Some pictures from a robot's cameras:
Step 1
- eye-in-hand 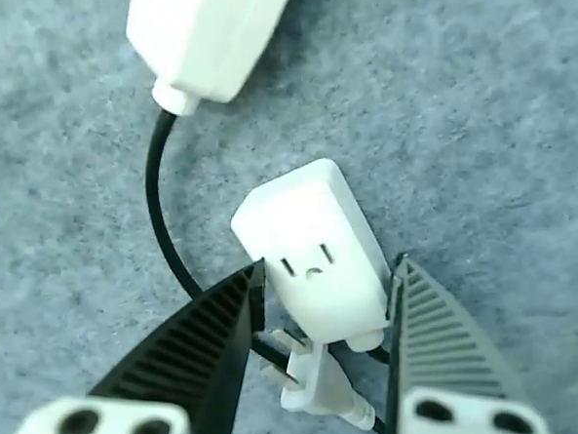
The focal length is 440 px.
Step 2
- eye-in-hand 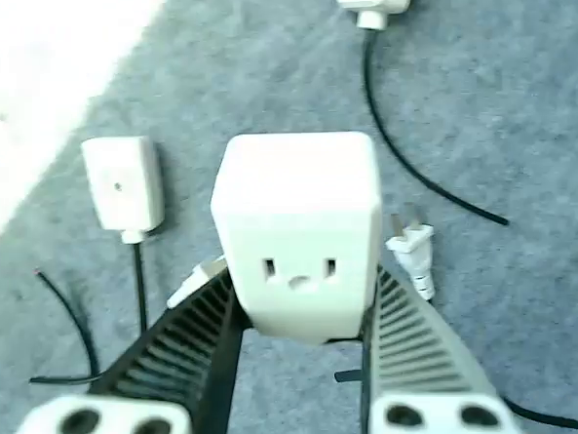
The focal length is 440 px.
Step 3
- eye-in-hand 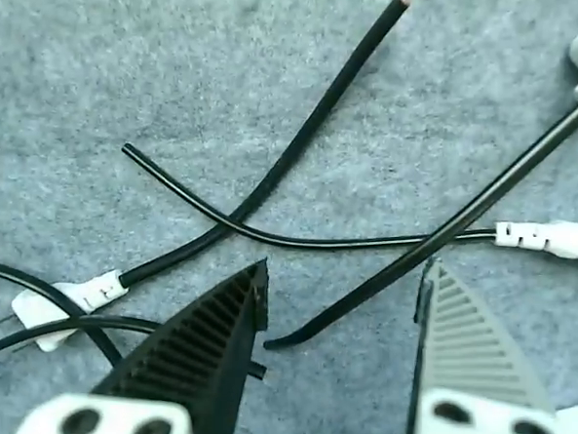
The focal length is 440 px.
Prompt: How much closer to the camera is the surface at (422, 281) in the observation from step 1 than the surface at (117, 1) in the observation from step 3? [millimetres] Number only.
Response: 28

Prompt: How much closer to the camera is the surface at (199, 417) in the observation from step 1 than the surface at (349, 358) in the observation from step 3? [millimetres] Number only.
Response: 84

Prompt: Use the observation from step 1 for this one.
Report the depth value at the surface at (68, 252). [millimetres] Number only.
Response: 136

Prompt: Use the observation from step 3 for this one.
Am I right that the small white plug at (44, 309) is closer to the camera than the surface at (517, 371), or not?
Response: no

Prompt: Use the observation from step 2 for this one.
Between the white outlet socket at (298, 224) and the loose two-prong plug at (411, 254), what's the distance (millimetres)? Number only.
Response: 157

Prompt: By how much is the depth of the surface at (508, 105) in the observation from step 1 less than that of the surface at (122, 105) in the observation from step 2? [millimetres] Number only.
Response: 127

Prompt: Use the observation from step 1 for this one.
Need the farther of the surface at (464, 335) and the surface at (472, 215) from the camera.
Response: surface at (472, 215)

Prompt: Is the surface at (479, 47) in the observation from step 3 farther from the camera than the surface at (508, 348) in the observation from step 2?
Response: no

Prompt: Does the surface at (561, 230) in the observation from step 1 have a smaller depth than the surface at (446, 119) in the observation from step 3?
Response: yes

